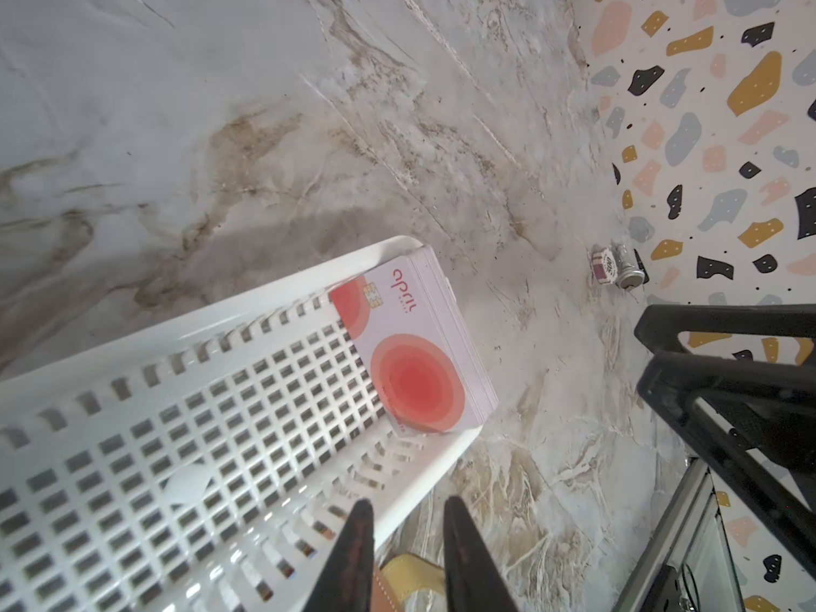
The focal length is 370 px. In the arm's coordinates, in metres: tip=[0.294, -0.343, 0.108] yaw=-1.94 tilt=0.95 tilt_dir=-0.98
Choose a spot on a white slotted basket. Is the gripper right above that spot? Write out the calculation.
White slotted basket: pixel (59, 518)
Going straight down, the gripper lands at: (275, 482)
Gap right in the image ≈ -0.070 m
Gap up in the image ≈ -0.004 m
Image right, in the arm's axes = (cos(yaw), sin(yaw)) = (cos(-1.94), sin(-1.94)) = (-0.361, -0.933)
Image up, in the arm's axes = (-sin(yaw), cos(yaw)) = (0.933, -0.361)
Move = gap right * image right + gap up * image up = -0.070 * (-0.361, -0.933) + (-0.004) * (0.933, -0.361) = (0.022, 0.067) m
New position = tip + move = (0.294, -0.343) + (0.022, 0.067) = (0.316, -0.276) m
Distance to move = sqrt(0.022^2 + 0.067^2) = 0.071 m
Lined up (within 0.02 m)? 0.071 >= 0.02, so no
